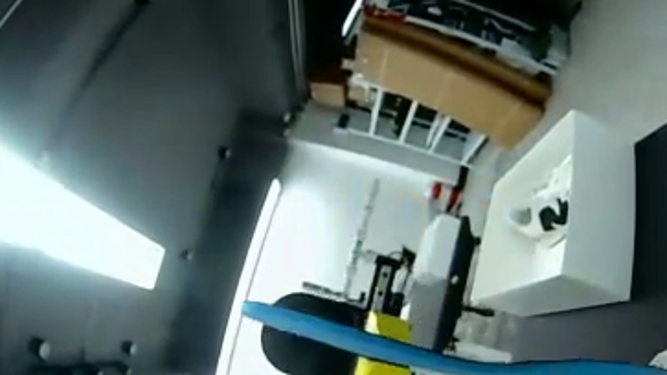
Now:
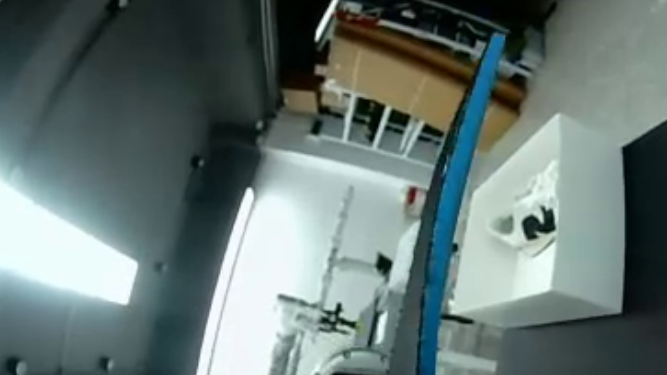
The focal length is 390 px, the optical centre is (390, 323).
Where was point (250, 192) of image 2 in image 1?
[277, 183]
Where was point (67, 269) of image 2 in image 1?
[95, 252]
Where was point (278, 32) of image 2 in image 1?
[305, 26]
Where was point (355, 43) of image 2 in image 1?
[382, 38]
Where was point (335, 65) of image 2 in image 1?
[362, 59]
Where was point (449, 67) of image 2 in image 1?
[475, 63]
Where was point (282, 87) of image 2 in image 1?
[309, 80]
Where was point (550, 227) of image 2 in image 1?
[565, 218]
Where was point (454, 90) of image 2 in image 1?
[480, 87]
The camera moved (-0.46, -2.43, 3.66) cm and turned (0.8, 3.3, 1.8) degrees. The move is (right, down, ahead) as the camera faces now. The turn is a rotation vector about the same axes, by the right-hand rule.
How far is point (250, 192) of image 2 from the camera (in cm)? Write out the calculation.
Match in image 1: (277, 183)
Lens distortion: too large to triangulate
Estimated depth ≈ 477.7 cm
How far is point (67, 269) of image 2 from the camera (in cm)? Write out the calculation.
Match in image 1: (95, 252)
Lens distortion: too large to triangulate
Estimated depth ≈ 139.0 cm
